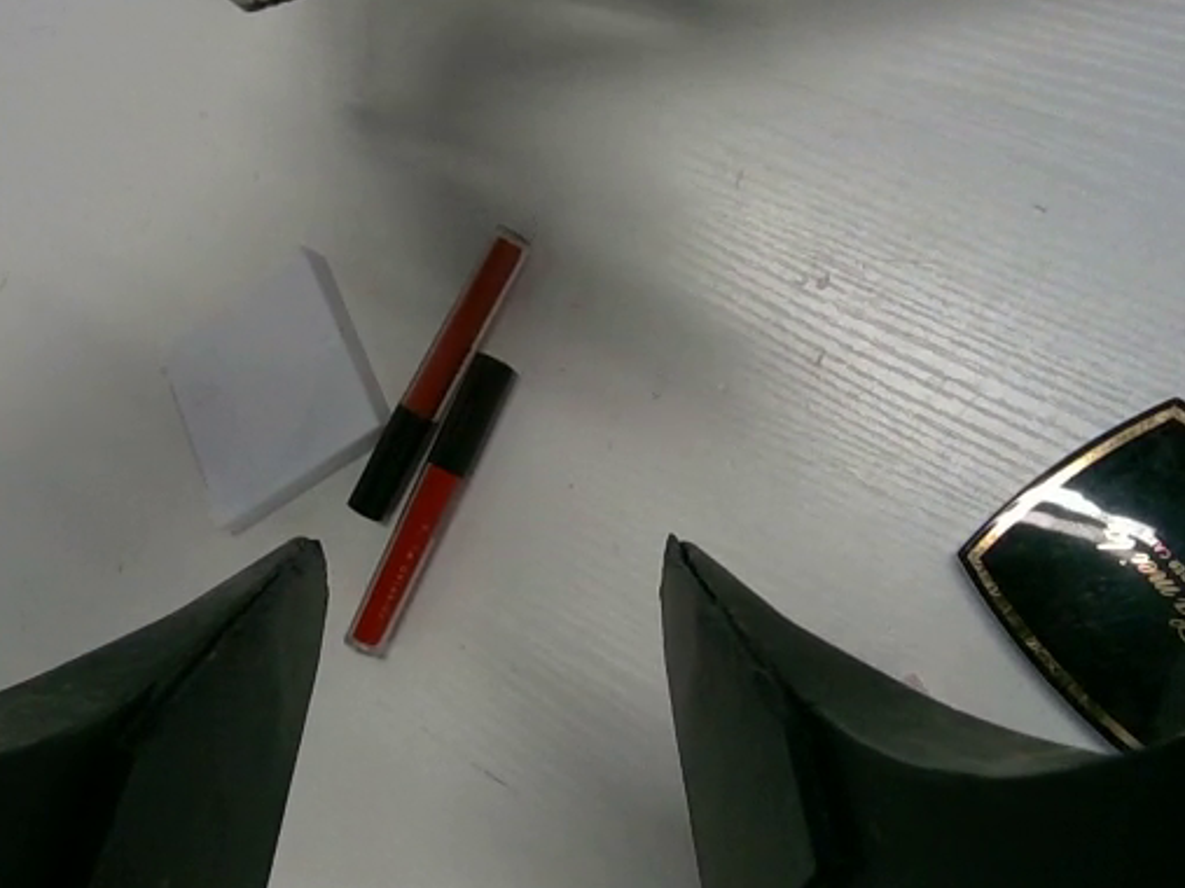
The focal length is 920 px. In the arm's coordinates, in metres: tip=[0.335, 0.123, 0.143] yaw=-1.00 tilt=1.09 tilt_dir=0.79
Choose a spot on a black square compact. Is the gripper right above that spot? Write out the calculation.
Black square compact: at (1139, 573)
Spot straight below the gripper: (679, 583)
Error right in the picture: about 0.112 m
Error up in the picture: about 0.001 m
Picture right, in the arm's axes = (cos(yaw), sin(yaw)) = (cos(-1.00), sin(-1.00)) = (0.540, -0.841)
Picture up, in the arm's axes = (-sin(yaw), cos(yaw)) = (0.841, 0.540)
Move = error right * picture right + error up * picture up = 0.112 * (0.540, -0.841) + 0.001 * (0.841, 0.540) = (0.061, -0.094) m
Goal = tip + move = (0.335, 0.123) + (0.061, -0.094) = (0.396, 0.029) m
Length of the move = sqrt(0.061^2 + (-0.094)^2) = 0.112 m
Lined up (within 0.02 m)? 0.112 >= 0.02, so no
